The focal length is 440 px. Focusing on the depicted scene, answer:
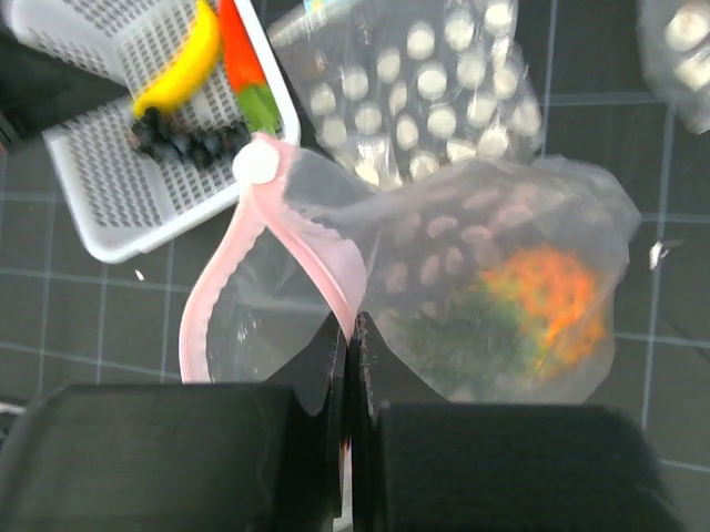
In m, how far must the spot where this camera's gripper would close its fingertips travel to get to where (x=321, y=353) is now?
0.050

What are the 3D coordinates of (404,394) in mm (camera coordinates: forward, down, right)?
(79, 23, 9)

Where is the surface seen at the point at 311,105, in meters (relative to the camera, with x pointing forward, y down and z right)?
(0.484, -0.178, -0.051)

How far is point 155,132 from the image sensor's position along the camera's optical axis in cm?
48.0

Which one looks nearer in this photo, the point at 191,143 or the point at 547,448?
the point at 547,448

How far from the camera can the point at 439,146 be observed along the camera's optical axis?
433mm

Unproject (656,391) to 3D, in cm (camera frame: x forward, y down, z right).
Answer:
(38.7, 11.4, 27.0)

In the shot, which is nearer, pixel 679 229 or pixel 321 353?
pixel 321 353

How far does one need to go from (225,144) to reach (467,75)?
0.268 meters

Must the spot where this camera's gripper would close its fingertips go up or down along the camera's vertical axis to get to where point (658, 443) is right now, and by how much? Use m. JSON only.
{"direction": "down", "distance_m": 0.142}

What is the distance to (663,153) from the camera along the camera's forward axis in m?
0.387

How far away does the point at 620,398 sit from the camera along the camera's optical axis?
1.296 feet

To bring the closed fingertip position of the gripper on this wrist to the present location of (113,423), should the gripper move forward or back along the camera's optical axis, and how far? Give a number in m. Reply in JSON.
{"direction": "back", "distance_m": 0.117}

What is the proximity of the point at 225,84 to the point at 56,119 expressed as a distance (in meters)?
0.277

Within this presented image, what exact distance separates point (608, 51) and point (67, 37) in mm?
598

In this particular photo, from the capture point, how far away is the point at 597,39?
404 millimetres

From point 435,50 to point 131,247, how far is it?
14.21 inches

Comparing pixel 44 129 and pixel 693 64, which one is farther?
pixel 693 64

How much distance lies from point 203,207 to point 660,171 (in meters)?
0.418

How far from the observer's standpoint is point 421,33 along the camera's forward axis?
0.438 meters

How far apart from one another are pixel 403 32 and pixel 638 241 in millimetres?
307

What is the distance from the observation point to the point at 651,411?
388 mm

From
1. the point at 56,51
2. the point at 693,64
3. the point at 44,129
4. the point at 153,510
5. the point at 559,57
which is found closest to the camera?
the point at 153,510

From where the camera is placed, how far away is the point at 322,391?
76 mm

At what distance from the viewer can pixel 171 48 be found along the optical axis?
1.768 feet

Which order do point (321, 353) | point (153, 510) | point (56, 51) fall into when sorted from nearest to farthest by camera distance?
1. point (153, 510)
2. point (321, 353)
3. point (56, 51)

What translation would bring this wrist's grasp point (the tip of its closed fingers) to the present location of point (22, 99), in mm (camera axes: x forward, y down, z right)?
(105, -116, -195)
